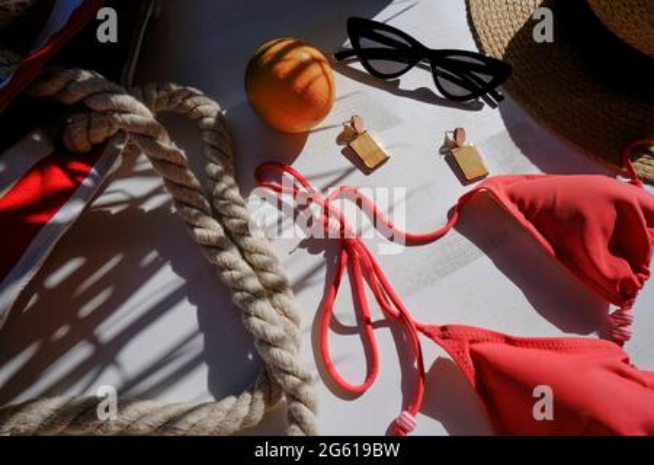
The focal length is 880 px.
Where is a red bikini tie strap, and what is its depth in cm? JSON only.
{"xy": [359, 276], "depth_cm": 70.4}
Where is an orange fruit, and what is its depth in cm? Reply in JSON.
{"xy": [289, 85], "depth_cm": 69.6}
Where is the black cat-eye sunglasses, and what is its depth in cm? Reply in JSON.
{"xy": [412, 53], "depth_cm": 78.2}
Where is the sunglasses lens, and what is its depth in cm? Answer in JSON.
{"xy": [465, 76], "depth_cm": 77.8}
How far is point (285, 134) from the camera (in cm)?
74.8
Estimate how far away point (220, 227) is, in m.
0.687
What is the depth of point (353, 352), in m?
0.691
